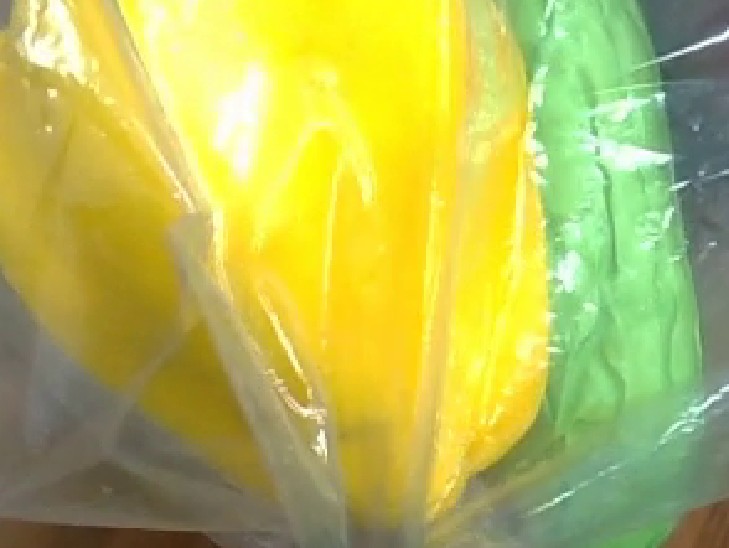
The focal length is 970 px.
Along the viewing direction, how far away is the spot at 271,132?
133 millimeters
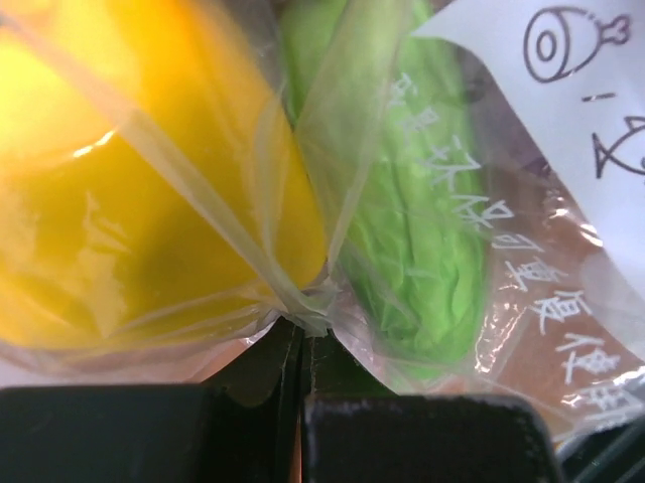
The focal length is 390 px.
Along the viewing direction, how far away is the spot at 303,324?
115 millimeters
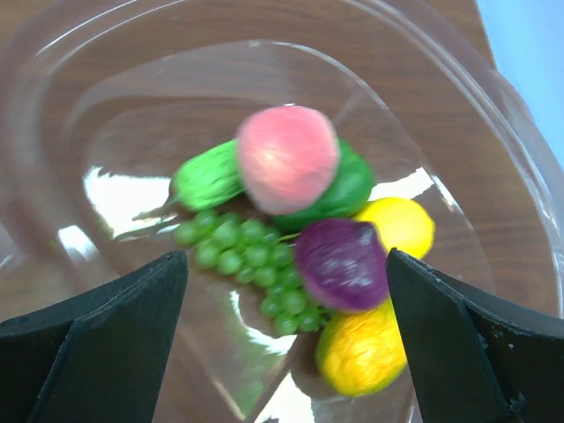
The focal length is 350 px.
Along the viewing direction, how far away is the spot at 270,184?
227 millimeters
